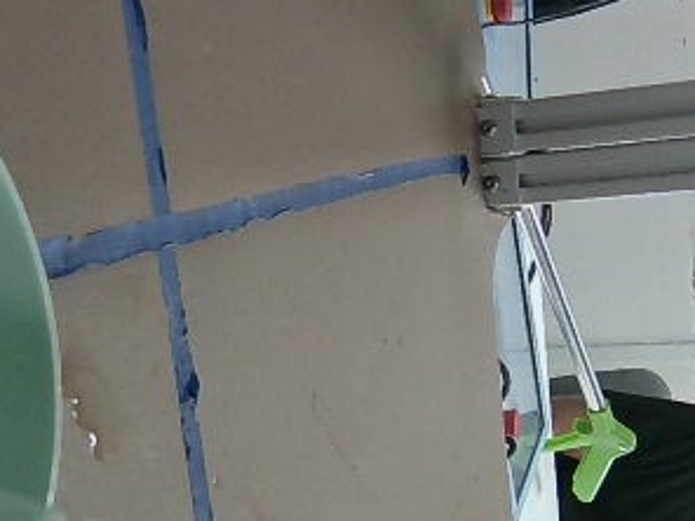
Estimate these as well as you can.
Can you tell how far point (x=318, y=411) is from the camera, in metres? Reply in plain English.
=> The estimated depth of point (x=318, y=411) from the camera is 0.417 m.
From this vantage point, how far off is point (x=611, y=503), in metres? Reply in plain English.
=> Along the camera's viewing axis, point (x=611, y=503) is 1.574 m out.
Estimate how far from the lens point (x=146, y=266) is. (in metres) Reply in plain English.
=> As far as I can tell, point (x=146, y=266) is 0.307 m from the camera.
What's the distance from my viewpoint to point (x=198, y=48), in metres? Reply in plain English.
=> From the lens, point (x=198, y=48) is about 0.346 m away.
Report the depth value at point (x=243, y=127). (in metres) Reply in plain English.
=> From the lens, point (x=243, y=127) is about 0.373 m away.
